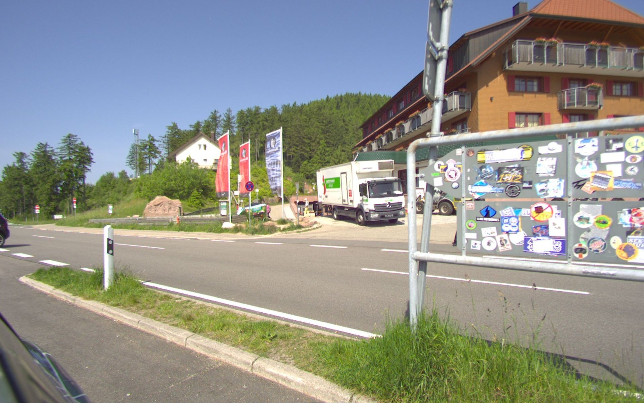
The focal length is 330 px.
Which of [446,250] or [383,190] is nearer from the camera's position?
[446,250]

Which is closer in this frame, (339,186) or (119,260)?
(119,260)

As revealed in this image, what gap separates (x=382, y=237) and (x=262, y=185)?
156 feet

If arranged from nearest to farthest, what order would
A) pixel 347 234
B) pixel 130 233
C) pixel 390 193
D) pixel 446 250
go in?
pixel 446 250 < pixel 347 234 < pixel 390 193 < pixel 130 233

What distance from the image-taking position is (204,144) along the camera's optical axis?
207ft

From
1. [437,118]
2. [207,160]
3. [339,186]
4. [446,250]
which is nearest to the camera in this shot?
[437,118]

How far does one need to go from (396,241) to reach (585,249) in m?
11.7

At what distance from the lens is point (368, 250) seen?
11521 millimetres

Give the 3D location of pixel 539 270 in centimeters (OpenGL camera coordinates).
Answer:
(480, -146, -722)

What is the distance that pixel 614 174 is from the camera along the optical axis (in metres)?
1.79

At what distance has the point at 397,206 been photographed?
1846cm

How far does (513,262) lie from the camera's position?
27.5 feet

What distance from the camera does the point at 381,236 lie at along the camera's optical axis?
1544 cm

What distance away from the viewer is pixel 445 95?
235cm

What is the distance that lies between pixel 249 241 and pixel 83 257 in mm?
7160

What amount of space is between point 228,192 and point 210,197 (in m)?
26.9

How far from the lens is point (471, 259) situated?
349 inches

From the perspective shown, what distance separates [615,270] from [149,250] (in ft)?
45.0

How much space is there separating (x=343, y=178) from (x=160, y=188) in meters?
30.0

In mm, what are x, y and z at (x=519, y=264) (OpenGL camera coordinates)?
(4785, -1478, -7921)

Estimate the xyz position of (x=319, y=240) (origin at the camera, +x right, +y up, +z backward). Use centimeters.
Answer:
(11, -175, -1512)

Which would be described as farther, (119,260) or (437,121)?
(119,260)

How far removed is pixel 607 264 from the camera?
7.87m
